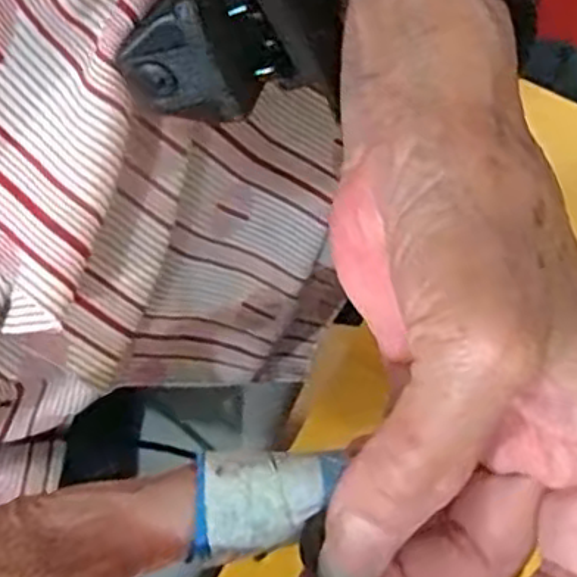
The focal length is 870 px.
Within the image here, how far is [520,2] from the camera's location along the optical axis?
0.20 meters

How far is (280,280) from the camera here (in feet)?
1.16

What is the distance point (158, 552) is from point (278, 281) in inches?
6.97

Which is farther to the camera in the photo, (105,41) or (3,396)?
(3,396)

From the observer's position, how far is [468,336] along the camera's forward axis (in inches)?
6.25

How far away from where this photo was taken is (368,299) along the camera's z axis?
21.1 centimetres

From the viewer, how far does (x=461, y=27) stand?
0.637 feet

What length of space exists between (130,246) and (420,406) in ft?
0.43

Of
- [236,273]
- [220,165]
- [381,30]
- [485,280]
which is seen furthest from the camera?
[236,273]

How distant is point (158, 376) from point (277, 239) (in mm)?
72

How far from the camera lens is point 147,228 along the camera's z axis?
272 millimetres

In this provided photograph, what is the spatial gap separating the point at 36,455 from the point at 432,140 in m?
0.26

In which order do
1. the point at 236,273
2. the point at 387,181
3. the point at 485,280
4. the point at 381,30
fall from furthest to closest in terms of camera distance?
the point at 236,273 > the point at 381,30 > the point at 387,181 > the point at 485,280

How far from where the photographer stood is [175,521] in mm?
191

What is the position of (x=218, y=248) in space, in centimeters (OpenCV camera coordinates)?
(-2.6, -1.5, 32.9)

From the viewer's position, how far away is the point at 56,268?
22.9 cm

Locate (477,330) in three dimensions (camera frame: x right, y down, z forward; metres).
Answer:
(0.035, 0.008, 0.158)

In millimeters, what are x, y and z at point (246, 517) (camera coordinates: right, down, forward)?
(-9, 50, 192)

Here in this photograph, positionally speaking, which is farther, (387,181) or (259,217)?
(259,217)

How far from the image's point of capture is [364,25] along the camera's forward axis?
0.714 ft

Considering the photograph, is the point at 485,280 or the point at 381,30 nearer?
the point at 485,280

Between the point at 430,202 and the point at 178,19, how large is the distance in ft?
0.26

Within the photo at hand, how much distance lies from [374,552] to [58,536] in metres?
0.07
